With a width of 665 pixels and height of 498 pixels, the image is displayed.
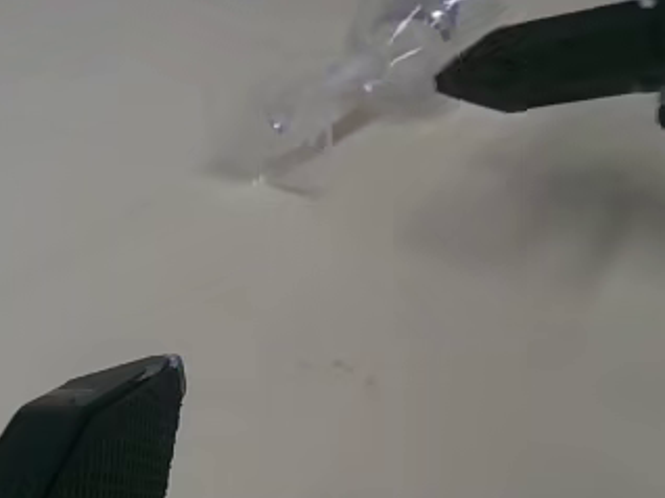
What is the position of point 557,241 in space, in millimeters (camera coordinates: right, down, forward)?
(92, -3, 334)

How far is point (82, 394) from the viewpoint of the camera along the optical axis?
0.082 m

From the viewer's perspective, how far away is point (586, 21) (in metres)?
0.271

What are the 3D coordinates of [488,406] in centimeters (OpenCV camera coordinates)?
(4.9, 5.1, 25.7)

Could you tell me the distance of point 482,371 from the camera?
0.892 ft

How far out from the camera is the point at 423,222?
35.4 centimetres

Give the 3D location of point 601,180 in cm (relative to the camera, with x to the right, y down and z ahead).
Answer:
(12.2, -3.1, 37.0)

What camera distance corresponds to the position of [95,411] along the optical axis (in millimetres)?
77

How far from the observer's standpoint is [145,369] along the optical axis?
9.6cm

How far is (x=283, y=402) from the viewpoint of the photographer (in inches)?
10.52

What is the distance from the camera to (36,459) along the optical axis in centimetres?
7.0

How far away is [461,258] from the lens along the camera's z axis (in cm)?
32.9
